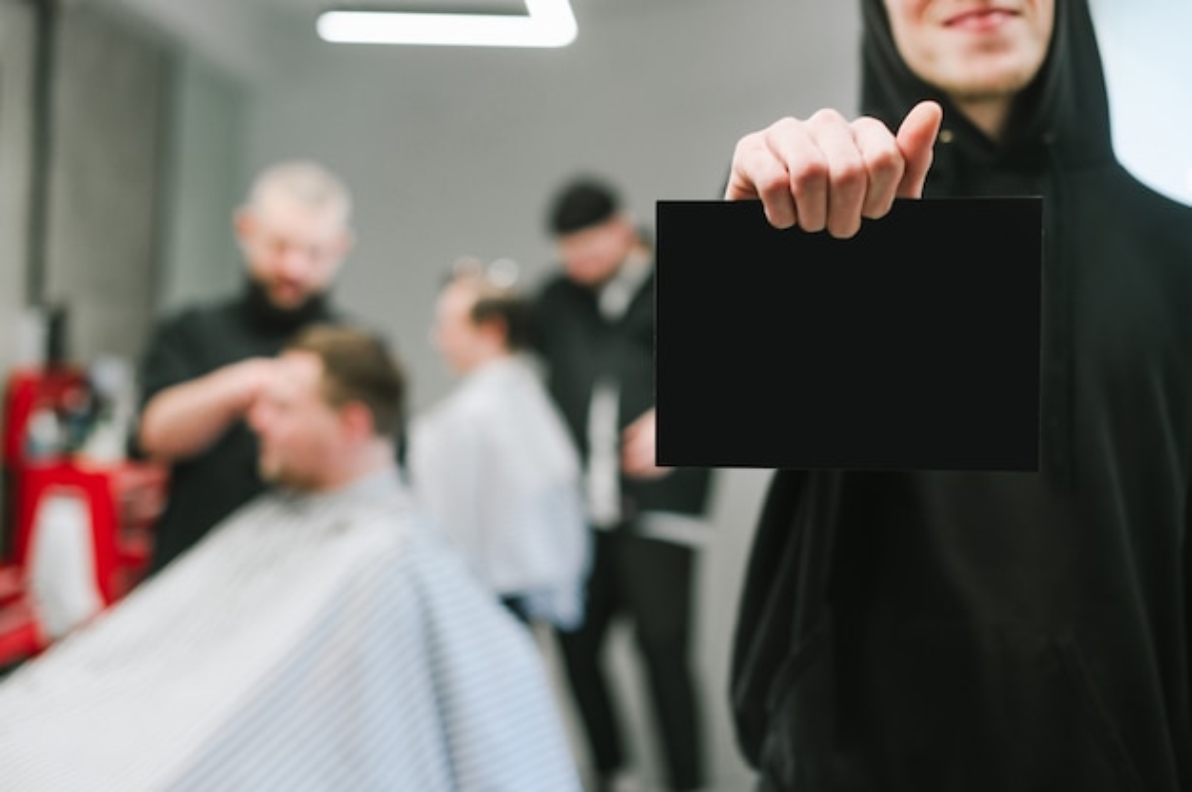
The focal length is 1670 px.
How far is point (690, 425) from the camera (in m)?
1.041
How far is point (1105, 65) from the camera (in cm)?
120.8
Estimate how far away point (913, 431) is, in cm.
103.4
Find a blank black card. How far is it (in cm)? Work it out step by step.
Location: (850, 337)
Edge pixels: (655, 341), (1036, 334)
Size in pixels = sqrt((1036 - 655)^2 + (341 - 334)^2) = 381 px
Actual size: about 23.6 cm
Distance from the camera = focal length * actual size / size in pixels = 1670 * 23.6 / 381 = 103.4 cm
